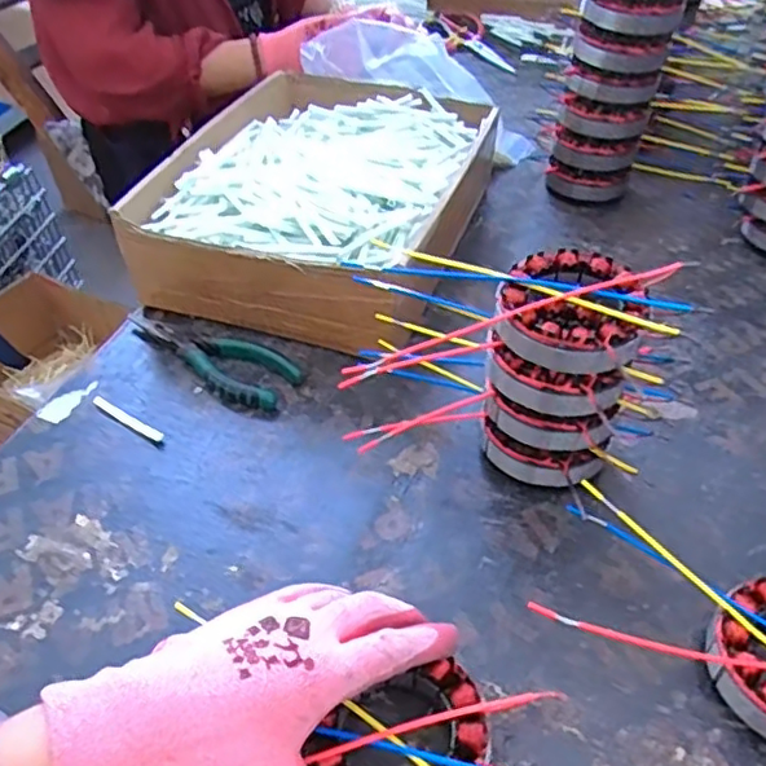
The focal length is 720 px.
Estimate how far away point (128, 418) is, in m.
0.523
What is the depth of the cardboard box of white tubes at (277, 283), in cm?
66.5
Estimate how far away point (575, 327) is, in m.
0.413
